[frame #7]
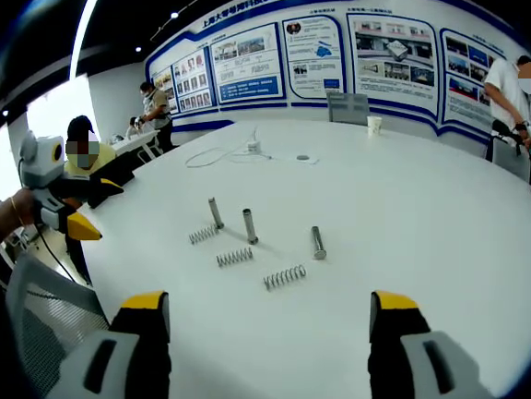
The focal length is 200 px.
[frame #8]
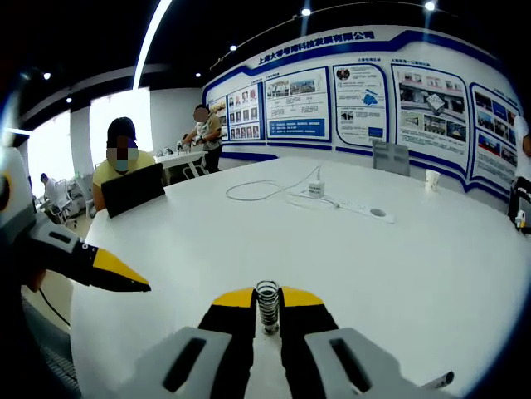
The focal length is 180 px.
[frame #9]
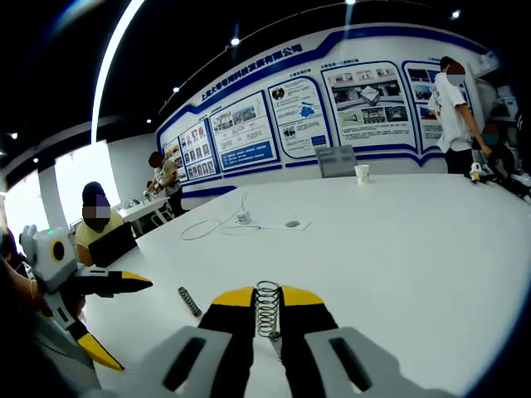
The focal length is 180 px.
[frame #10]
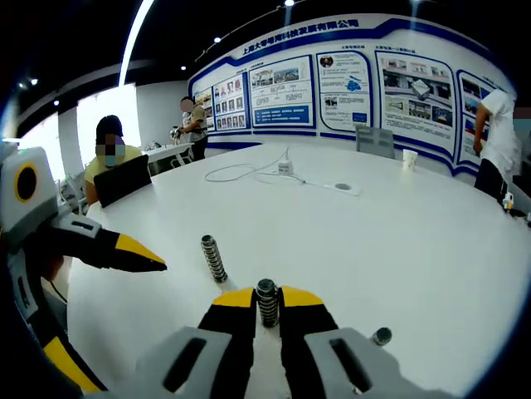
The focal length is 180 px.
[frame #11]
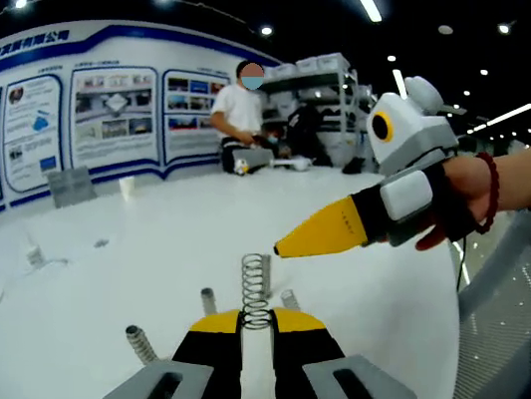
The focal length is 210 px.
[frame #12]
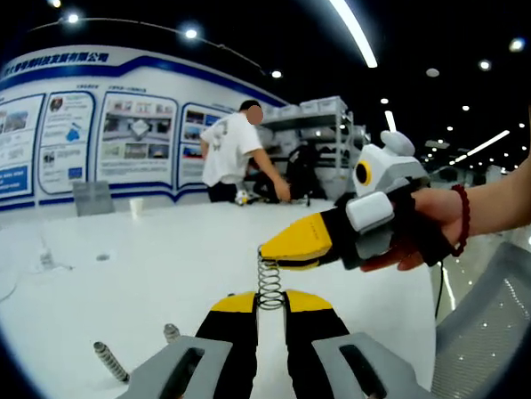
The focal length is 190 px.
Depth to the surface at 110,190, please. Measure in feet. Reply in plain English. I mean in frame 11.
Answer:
Maybe 5.6 feet.
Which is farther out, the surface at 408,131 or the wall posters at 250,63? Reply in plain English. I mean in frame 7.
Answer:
The farther one is the wall posters at 250,63.
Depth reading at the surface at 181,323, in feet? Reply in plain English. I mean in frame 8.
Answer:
I'd say 0.4 feet.
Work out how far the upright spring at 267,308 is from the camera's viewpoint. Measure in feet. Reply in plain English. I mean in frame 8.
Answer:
0.4 feet.
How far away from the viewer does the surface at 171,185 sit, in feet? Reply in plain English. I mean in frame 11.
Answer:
Around 3.2 feet.
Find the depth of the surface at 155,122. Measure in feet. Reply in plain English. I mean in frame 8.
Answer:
Roughly 10.9 feet from the viewpoint.
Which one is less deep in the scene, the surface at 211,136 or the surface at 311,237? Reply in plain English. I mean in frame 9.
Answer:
Going with the surface at 311,237.
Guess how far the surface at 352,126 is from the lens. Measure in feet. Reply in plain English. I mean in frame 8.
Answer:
Close to 5.8 feet.
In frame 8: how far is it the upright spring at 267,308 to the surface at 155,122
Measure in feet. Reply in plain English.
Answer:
About 15.7 feet apart.
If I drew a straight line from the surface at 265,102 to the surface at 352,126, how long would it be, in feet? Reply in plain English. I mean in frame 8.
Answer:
Estimated: 5.1 feet.
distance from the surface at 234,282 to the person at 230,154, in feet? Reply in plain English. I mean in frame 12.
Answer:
Just about 4.2 feet.
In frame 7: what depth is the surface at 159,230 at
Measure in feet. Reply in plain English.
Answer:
The camera is 1.1 feet from the surface at 159,230.
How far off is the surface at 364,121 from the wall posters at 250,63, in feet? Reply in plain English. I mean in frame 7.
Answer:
Around 5.5 feet, point to point.
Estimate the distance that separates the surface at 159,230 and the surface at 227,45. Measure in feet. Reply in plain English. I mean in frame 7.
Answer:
My estimate is 9.6 feet.
